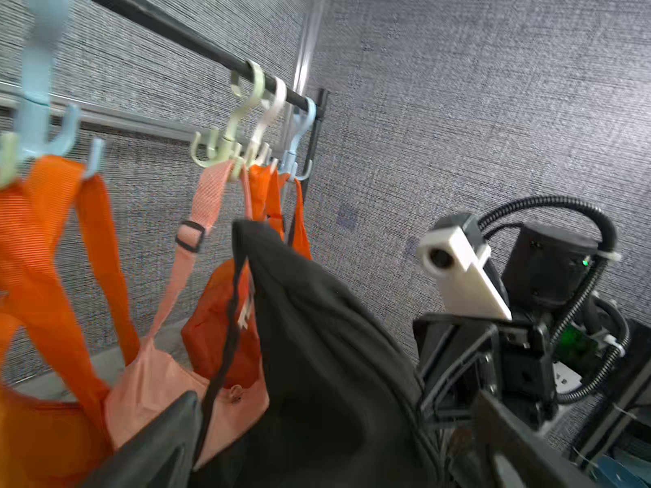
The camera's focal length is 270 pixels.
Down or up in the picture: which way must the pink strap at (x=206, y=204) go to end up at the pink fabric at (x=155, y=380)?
Down.

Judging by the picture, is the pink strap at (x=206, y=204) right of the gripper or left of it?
Left.

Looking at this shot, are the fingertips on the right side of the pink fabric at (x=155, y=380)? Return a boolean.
True

